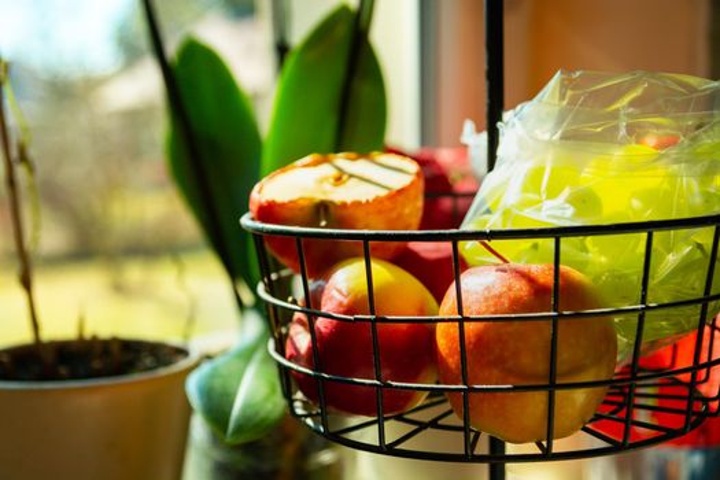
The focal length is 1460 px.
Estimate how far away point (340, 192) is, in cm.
66.0
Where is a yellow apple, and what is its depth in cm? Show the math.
Pixel: (339, 205)
Opposite edges: (255, 218), (423, 189)
Size in pixels = sqrt((423 - 255)^2 + (218 - 189)^2) = 170 px
Actual size ≈ 7.7 cm
Depth = focal length * actual size / size in pixels = 1460 * 7.7 / 170 = 66.1 cm
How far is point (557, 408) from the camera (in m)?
0.592
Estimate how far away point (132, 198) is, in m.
1.165
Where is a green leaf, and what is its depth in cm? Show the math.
Pixel: (217, 154)
Opposite edges: (198, 41), (236, 277)
Size in pixels = sqrt((236 - 198)^2 + (277 - 41)^2) = 239 px
Actual size ≈ 14.7 cm
Depth = focal length * actual size / size in pixels = 1460 * 14.7 / 239 = 89.8 cm
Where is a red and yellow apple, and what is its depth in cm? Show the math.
Pixel: (525, 350)
Opposite edges: (483, 266), (568, 434)
Size in pixels = sqrt((568 - 483)^2 + (434 - 266)^2) = 188 px
Actual size ≈ 7.6 cm
Depth = focal length * actual size / size in pixels = 1460 * 7.6 / 188 = 59.0 cm
